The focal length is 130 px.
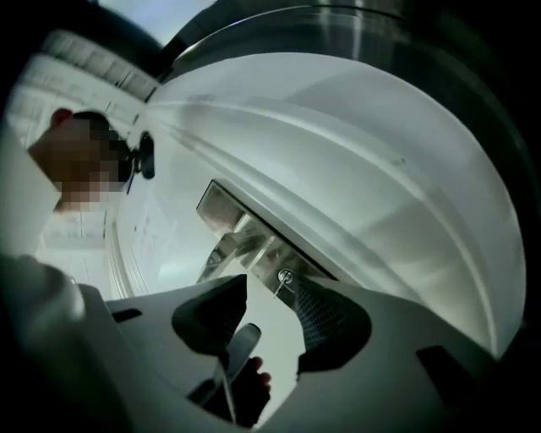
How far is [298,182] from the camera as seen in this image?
0.124 meters

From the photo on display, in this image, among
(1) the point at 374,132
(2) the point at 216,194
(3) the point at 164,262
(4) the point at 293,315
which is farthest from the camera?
(3) the point at 164,262

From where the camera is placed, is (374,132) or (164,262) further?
(164,262)

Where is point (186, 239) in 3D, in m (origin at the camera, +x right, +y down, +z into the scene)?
(-0.178, 0.051, 0.236)

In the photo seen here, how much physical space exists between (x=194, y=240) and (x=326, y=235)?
23.3cm

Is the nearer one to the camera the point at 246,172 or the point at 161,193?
the point at 246,172

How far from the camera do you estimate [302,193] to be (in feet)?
0.405

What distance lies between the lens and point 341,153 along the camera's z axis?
0.330 ft

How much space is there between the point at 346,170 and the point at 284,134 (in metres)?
0.073

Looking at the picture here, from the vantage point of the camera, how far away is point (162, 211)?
280 mm

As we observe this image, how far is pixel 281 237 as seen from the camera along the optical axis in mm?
161

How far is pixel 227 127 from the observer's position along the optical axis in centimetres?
15.7

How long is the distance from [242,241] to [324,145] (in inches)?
5.20

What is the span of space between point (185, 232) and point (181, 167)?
0.160m

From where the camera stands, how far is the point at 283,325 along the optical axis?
154 millimetres

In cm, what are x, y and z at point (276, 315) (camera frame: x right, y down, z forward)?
(0.8, 14.7, 15.9)

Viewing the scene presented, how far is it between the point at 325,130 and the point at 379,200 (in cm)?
8.1

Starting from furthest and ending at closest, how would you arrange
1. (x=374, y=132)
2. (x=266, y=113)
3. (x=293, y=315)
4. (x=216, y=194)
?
(x=216, y=194) → (x=293, y=315) → (x=266, y=113) → (x=374, y=132)

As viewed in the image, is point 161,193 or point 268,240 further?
point 161,193

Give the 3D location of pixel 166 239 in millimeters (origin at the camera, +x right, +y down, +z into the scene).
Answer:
(-262, 61, 264)

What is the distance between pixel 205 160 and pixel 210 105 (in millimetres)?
104

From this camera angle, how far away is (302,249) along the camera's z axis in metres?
0.152

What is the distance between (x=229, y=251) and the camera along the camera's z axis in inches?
4.87
